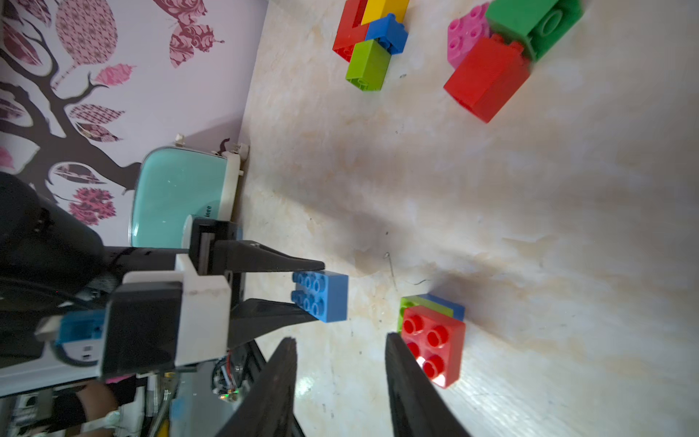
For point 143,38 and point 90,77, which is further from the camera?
point 143,38

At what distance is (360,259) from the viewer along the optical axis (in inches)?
10.78

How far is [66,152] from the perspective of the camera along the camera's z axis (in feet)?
1.722

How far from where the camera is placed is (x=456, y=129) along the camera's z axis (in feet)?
0.696

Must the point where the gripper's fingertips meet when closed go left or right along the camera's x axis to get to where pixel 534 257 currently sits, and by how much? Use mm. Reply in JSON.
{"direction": "right", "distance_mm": 126}

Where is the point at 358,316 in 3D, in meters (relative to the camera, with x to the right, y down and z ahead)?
(0.019, 0.107, 0.264)

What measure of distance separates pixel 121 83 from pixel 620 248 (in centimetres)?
82.1

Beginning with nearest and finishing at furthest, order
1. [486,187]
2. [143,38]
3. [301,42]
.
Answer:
[486,187]
[301,42]
[143,38]

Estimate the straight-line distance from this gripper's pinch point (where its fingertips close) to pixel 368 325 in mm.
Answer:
171

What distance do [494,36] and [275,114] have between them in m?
0.423

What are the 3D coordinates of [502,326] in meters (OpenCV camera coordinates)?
(0.111, 0.074, 0.168)

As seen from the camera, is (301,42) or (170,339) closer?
(170,339)

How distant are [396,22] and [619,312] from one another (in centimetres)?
27.9

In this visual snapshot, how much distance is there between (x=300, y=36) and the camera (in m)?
0.469

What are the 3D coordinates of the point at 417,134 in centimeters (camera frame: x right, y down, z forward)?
(7.6, -6.9, 24.1)

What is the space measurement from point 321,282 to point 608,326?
0.549ft

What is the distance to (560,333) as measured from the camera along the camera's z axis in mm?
146

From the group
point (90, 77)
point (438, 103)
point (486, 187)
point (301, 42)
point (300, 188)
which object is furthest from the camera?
point (90, 77)

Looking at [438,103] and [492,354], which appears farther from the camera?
[438,103]

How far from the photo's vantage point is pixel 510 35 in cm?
16.7

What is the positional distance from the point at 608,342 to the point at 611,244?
4.9 centimetres

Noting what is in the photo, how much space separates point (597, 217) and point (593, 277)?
0.105ft

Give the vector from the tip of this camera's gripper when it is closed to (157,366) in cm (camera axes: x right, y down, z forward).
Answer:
(-7.6, 1.0, 0.6)

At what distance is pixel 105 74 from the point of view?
53.4 cm

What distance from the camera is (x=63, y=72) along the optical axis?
50.0 cm

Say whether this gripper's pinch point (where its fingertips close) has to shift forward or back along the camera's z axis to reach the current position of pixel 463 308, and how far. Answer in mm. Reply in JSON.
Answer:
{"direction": "forward", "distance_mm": 91}

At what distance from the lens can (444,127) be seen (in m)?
0.220
